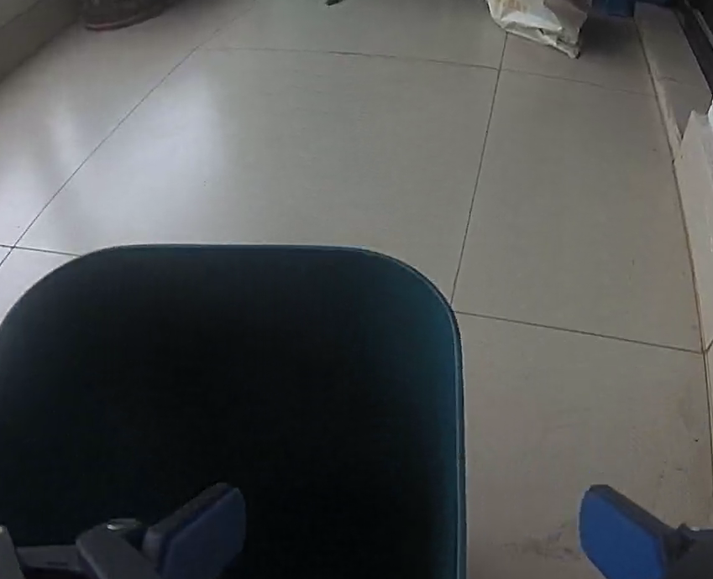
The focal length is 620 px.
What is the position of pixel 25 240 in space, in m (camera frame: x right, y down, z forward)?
(-0.466, -0.077, 0.785)

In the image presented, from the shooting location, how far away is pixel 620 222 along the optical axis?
29.33 inches

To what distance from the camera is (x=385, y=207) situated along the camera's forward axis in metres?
0.778

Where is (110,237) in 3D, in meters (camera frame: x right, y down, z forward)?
(-0.324, -0.072, 0.772)

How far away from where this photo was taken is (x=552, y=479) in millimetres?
508

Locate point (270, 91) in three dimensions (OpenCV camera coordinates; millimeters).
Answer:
(-149, -338, 1014)

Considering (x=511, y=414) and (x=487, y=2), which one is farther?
(x=487, y=2)

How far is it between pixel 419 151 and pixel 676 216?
1.207 feet

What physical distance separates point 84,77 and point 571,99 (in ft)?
3.053

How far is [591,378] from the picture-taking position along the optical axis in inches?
22.84

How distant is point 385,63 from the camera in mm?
1066

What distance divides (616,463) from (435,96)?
672 millimetres

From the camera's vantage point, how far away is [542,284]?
2.205 feet

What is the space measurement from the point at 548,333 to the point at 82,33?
4.253ft

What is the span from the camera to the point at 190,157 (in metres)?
0.884

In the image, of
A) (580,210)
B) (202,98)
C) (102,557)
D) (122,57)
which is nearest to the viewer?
(102,557)

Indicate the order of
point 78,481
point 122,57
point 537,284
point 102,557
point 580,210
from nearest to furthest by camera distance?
1. point 102,557
2. point 78,481
3. point 537,284
4. point 580,210
5. point 122,57

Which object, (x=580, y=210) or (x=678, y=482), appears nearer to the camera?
(x=678, y=482)

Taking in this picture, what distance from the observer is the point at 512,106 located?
94.9 cm

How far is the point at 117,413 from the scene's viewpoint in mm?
323

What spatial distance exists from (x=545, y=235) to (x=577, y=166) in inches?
6.62

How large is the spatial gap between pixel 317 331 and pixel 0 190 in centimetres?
82.5

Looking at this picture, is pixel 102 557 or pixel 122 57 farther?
pixel 122 57
